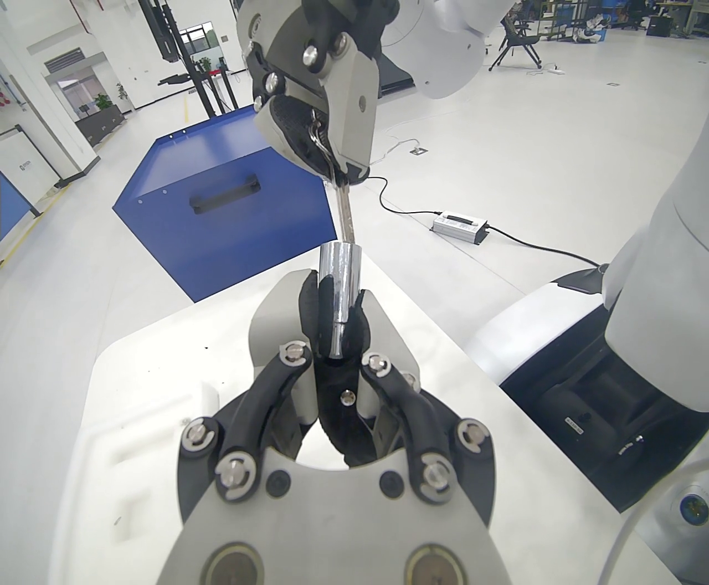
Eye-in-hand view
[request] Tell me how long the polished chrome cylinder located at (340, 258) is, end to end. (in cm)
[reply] Approximately 5.0 cm.
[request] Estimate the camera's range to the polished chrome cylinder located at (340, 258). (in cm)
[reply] Approximately 11.6 cm.
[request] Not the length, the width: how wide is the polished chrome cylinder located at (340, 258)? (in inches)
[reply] Approximately 0.6 in.
